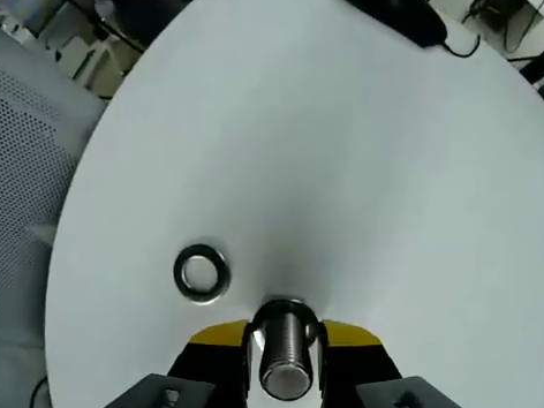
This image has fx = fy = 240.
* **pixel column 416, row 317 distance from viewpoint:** 5.0 in
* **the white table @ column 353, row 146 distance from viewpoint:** 5.6 in
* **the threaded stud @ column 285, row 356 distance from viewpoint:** 2.9 in
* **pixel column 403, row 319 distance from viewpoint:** 5.0 in
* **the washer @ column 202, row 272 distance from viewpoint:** 5.5 in
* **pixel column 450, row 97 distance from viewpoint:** 5.7 in
